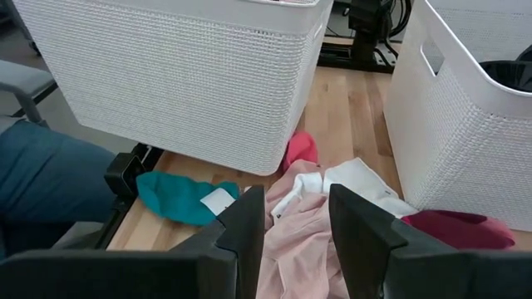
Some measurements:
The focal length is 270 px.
Q: Determine if the pink garment @ (300, 274) is positioned left of the end effector.
A: Nope.
Q: Please estimate how far the pink garment @ (300, 274) lies ahead of the gripper tips along its pointing axis. In metres, please. Use a full sentence.
A: The axial distance from the jaws to the pink garment @ (300, 274) is 0.112 meters.
